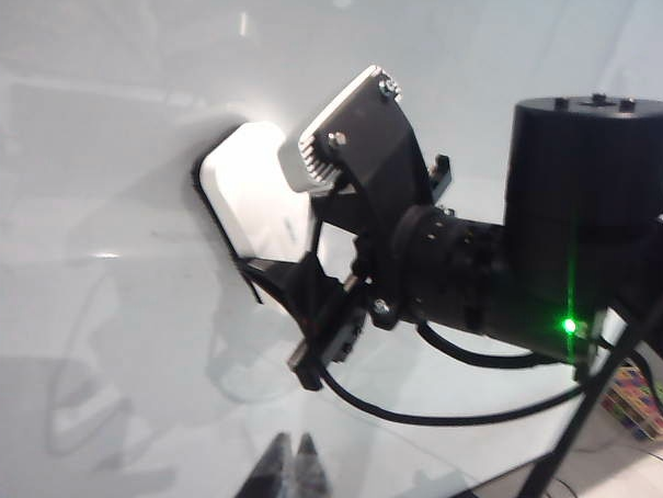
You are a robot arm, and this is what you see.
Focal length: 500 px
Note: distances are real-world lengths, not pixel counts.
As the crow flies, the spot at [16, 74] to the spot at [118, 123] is 51 mm.
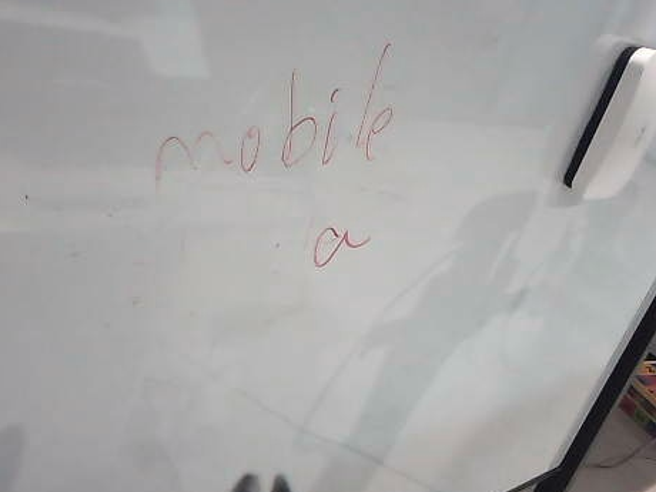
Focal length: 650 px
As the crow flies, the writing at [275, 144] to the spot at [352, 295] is 152 mm.
